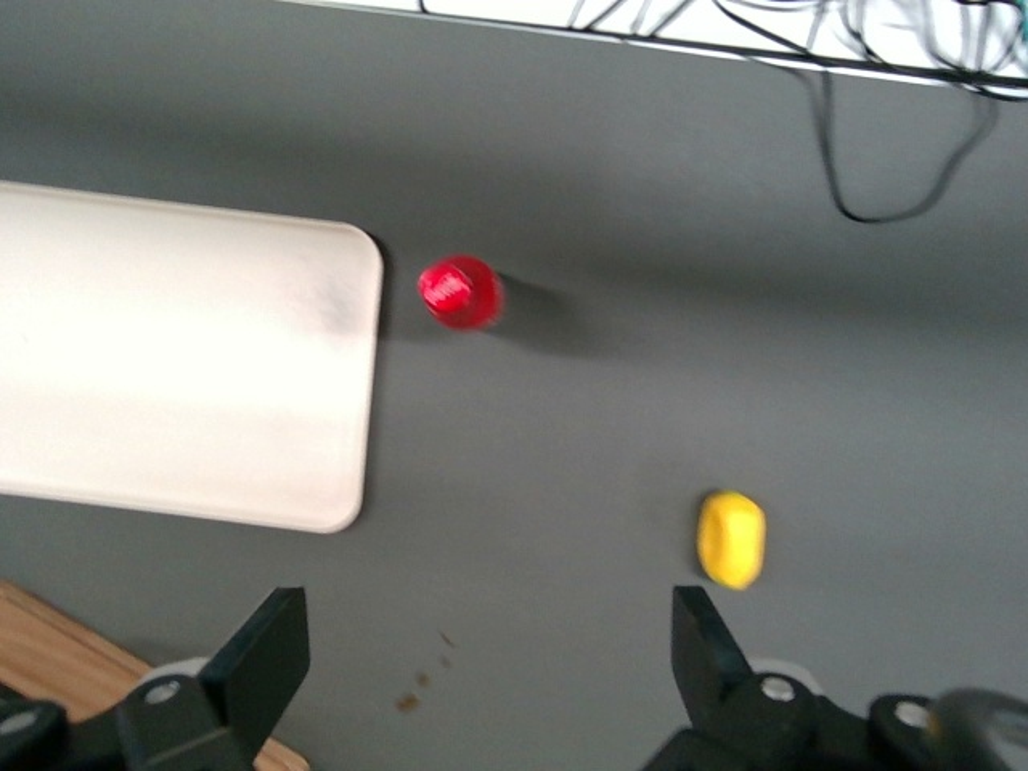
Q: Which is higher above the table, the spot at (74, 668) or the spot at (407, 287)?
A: the spot at (74, 668)
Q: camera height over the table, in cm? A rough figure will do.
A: 54 cm
